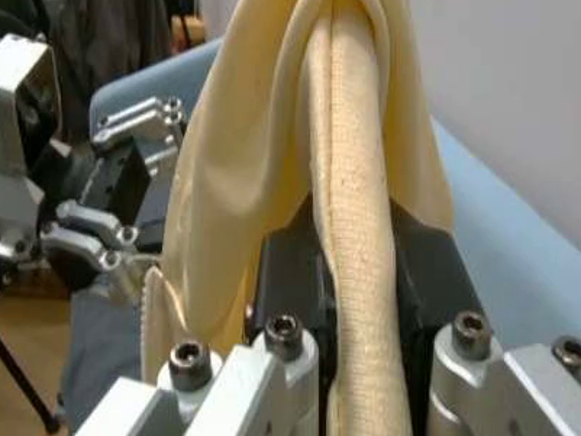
<question>Between the folded yellow fabric at (358, 96) and the spot at pixel (44, 107), which is further from where the shot was taken? Tell me briefly.</question>
<answer>It's the spot at pixel (44, 107).</answer>
<question>Work out which of the spot at pixel (345, 206) and the spot at pixel (16, 167) is closer to the camera. Tell me briefly.</question>
<answer>The nearer one is the spot at pixel (345, 206).</answer>
<question>Judging from the image, how far is the spot at pixel (96, 233) from the folded yellow fabric at (358, 96) (inches)? Tell me briefly.</question>
<answer>roughly 7.7 inches</answer>
<question>How far away from the viewer does the spot at pixel (344, 55) sit (inches)? Tell me briefly.</question>
<answer>5.1 inches.</answer>
